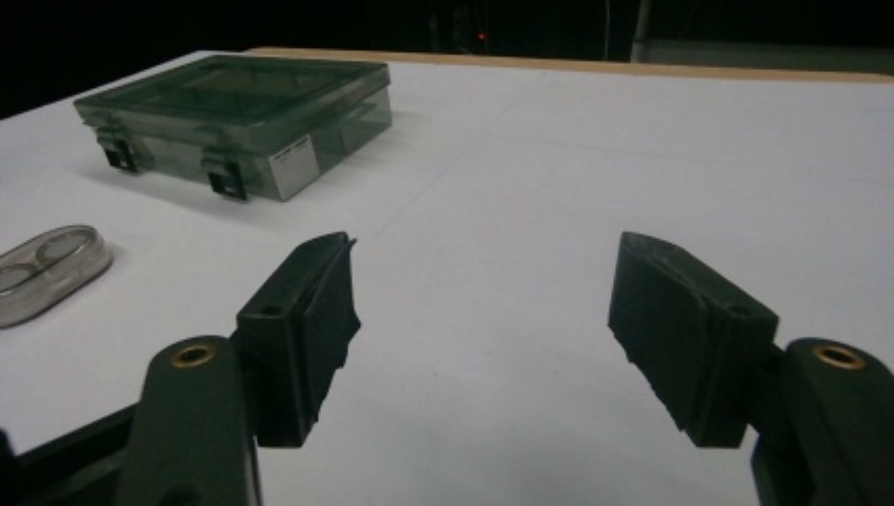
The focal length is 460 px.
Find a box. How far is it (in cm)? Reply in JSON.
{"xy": [243, 123], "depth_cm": 25.8}
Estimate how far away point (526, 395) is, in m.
0.163
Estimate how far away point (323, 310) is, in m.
0.081
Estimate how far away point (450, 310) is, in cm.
19.7
